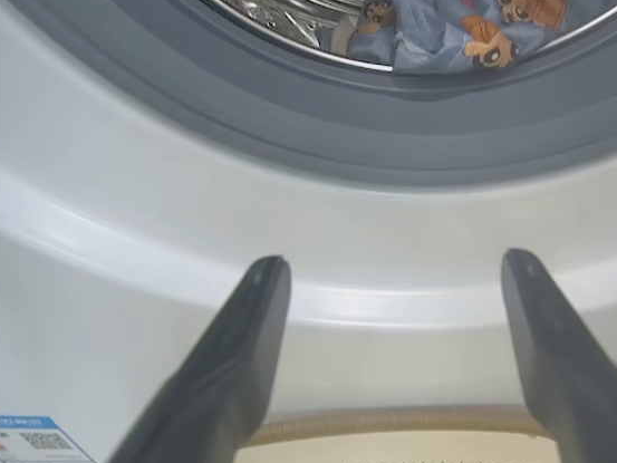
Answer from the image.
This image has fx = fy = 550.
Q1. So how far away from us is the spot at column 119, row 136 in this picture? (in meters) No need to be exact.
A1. 0.22 meters

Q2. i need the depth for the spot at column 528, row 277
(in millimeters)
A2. 91 millimeters

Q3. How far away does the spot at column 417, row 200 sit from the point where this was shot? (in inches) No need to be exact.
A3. 9 inches

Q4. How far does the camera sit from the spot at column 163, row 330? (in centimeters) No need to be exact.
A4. 29 centimeters

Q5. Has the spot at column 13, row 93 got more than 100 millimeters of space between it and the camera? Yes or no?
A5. yes

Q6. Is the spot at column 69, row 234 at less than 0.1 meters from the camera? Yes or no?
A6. no

